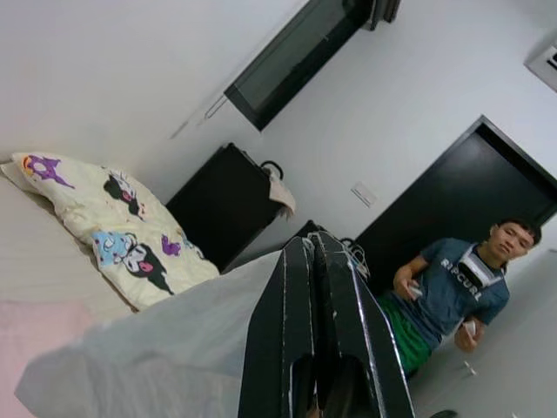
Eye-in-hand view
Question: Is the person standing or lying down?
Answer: Standing

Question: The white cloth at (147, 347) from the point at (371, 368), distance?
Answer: 0.09 m

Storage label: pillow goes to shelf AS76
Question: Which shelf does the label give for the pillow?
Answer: The label gives shelf AS76 for the pillow.

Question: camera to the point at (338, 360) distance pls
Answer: 0.07 m

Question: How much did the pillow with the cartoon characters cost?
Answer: The photo doesn't show what the pillow cost, so I can't tell.

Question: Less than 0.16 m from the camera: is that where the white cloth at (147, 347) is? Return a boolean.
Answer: true

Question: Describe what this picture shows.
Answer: A tilted view of a bedroom shows a cartoon-print pillow on a bed, a dark gripper in front holding up a pale cloth, and a person in a T-shirt standing by a dark door.

